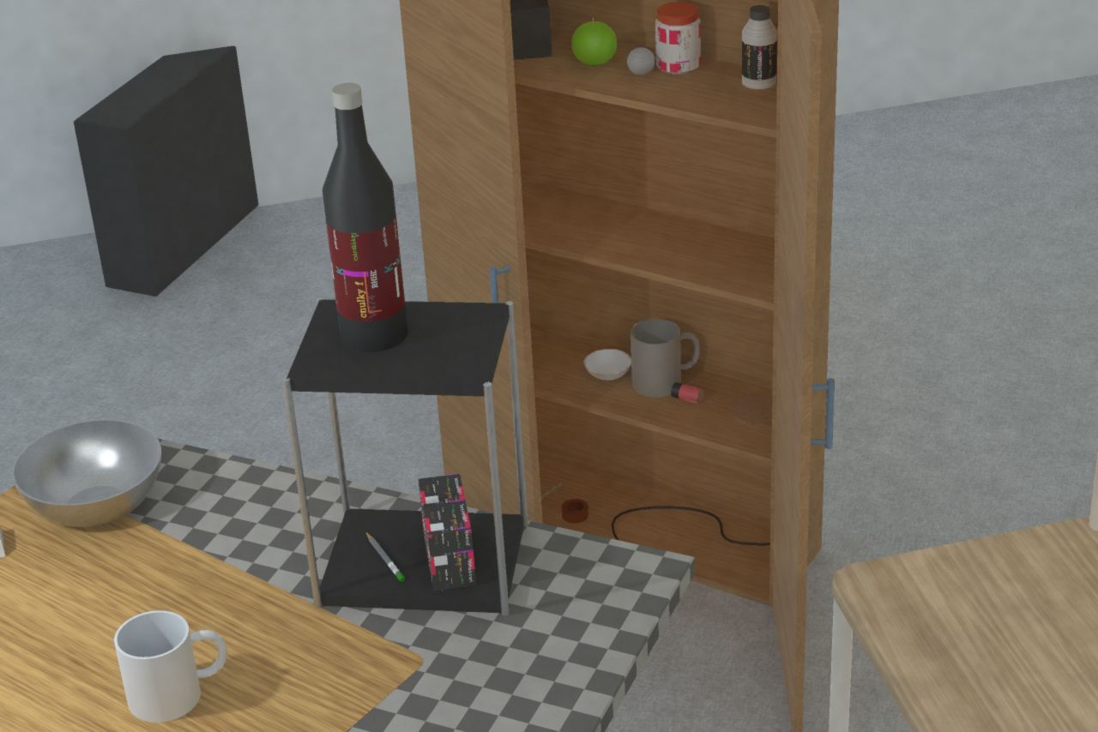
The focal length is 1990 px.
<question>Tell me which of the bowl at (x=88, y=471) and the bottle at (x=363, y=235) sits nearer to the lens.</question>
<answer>The bottle</answer>
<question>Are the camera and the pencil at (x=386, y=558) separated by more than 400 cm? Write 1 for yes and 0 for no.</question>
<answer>0</answer>
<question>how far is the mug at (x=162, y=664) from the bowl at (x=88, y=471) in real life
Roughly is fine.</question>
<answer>50 cm</answer>
